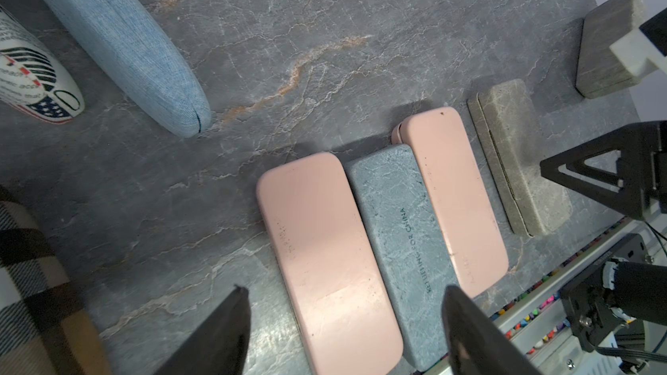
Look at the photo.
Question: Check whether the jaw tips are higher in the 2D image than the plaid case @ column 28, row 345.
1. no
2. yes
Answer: 2.

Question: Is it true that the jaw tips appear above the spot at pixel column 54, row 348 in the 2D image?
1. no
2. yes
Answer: 2.

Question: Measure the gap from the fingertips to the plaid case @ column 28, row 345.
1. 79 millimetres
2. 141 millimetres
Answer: 2.

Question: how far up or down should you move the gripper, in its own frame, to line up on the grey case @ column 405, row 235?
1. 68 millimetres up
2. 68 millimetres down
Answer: 2.

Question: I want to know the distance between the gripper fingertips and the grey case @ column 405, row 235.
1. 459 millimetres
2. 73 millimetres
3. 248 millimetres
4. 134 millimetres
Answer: 4.

